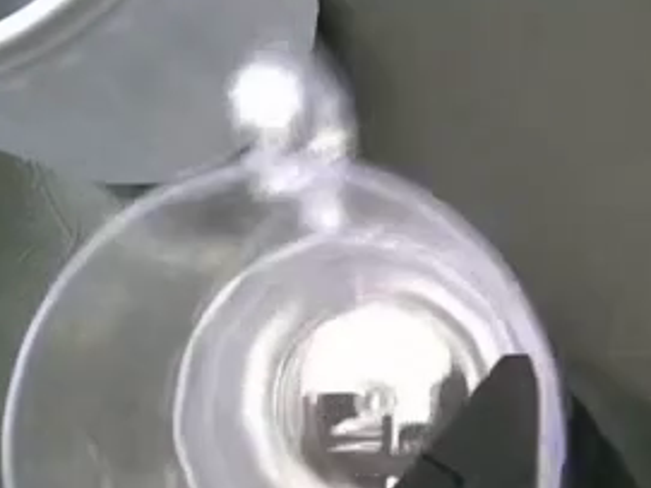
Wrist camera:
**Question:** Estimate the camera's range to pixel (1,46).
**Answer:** 4.6 inches.

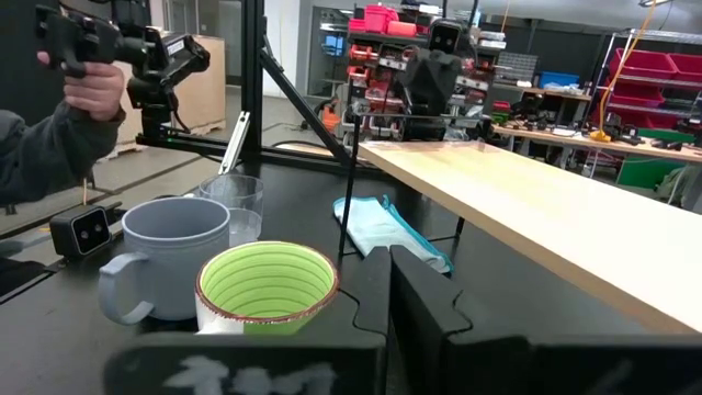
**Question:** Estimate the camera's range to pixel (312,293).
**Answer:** 10.1 inches.

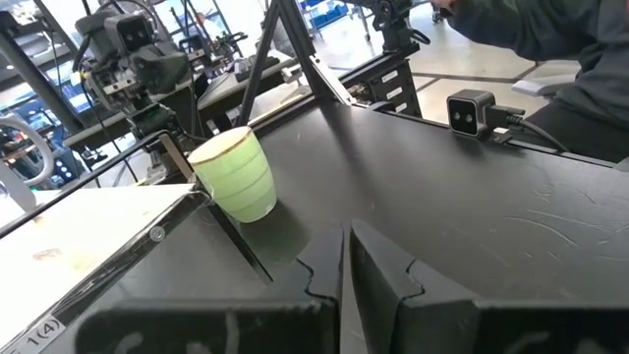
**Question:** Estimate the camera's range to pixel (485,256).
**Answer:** 9.2 inches.

